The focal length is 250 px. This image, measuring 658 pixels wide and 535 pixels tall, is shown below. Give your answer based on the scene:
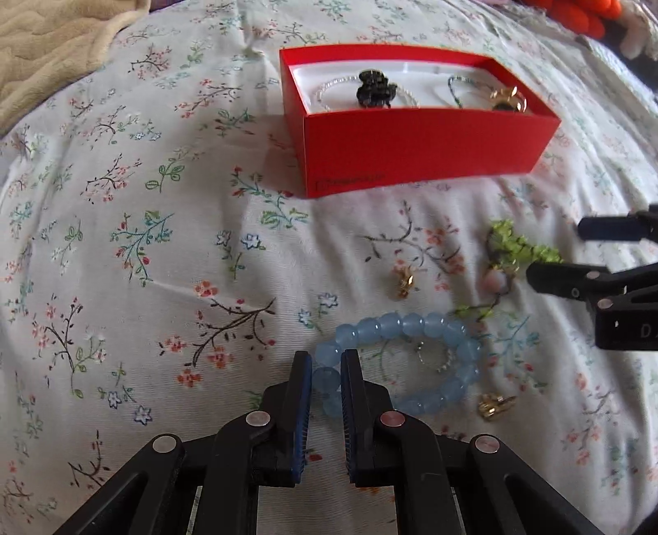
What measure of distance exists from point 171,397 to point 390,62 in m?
0.256

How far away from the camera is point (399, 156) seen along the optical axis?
6.19 inches

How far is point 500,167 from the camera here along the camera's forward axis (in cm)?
18.0

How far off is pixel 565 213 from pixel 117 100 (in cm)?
43.9

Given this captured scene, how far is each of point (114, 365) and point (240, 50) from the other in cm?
32.3

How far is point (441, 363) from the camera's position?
0.134m

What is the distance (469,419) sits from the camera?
0.120 metres

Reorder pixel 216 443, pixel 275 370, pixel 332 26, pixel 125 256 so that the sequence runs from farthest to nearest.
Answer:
pixel 332 26
pixel 125 256
pixel 275 370
pixel 216 443

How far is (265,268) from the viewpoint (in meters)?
0.147

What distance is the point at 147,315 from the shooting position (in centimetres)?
13.5

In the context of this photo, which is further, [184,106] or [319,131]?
[184,106]

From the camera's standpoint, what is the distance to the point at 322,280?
14.9 cm

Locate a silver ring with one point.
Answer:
(433,358)

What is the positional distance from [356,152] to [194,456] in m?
0.150

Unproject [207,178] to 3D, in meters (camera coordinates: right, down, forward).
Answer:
(-0.076, -0.061, 0.169)

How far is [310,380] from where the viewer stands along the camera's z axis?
10.4cm

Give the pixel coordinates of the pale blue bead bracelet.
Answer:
(427, 324)

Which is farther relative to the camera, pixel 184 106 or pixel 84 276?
pixel 184 106

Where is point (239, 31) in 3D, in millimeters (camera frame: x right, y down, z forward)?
(-104, -284, 251)
